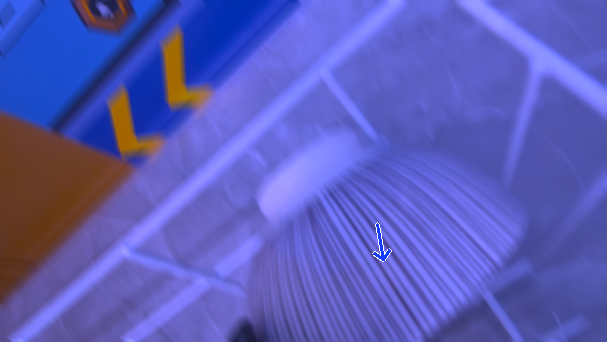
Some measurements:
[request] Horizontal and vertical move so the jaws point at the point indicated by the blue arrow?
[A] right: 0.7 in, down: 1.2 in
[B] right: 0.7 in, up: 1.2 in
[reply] B
